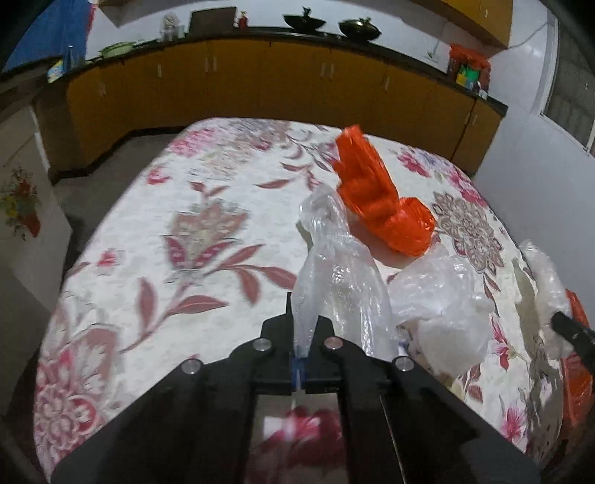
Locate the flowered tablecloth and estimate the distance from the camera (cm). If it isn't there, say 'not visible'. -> 167,223, 18.0 cm
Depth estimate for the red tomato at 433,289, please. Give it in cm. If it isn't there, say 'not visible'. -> not visible
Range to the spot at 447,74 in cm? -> 130.3
